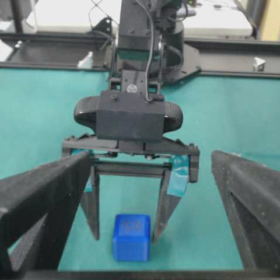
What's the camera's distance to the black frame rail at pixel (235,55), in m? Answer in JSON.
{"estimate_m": 0.820}
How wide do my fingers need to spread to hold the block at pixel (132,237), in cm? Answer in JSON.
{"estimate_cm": 4.0}
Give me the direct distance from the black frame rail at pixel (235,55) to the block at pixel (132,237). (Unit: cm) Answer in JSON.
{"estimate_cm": 54.8}
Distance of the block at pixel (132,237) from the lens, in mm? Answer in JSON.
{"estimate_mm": 400}
